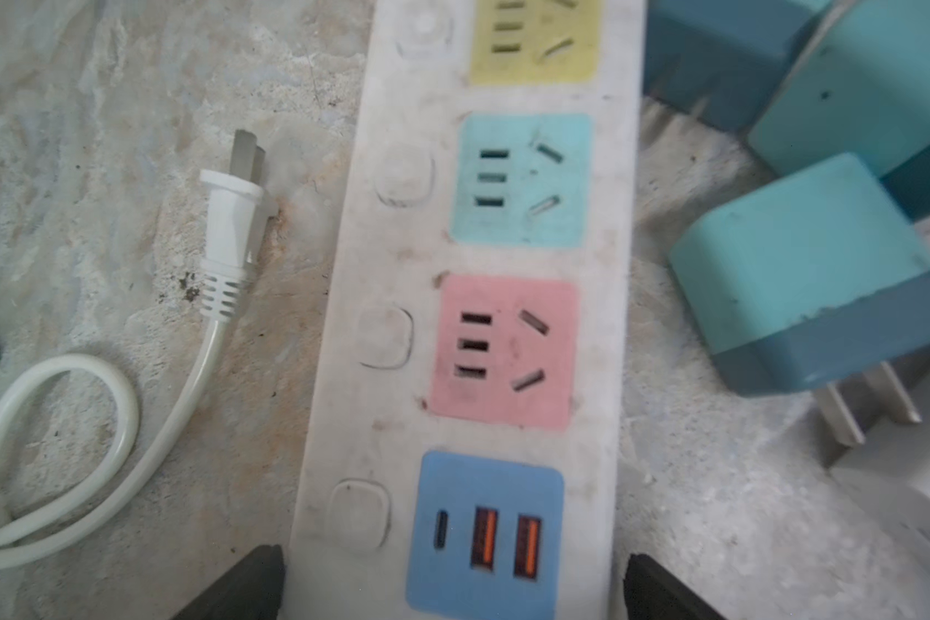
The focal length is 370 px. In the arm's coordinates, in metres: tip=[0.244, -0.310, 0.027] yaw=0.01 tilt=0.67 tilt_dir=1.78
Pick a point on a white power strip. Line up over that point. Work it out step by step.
White power strip: pixel (453, 536)
Spot straight below the gripper: (459, 555)
Offset right in the picture ≈ 0.002 m
Offset up in the picture ≈ 0.010 m
Picture right, in the arm's axes = (cos(yaw), sin(yaw)) = (cos(0.01), sin(0.01)) = (1.000, 0.010)
Picture up, in the arm's axes = (-sin(yaw), cos(yaw)) = (-0.010, 1.000)
Move = offset right × picture right + offset up × picture up = 0.002 × (1.000, 0.010) + 0.010 × (-0.010, 1.000) = (0.002, 0.010) m
New position = tip + move = (0.244, -0.310) + (0.002, 0.010) = (0.246, -0.300) m
Length of the move = √(0.002² + 0.010²) = 0.010 m
Lined up already (within 0.02 m)? 0.010 < 0.02, so yes
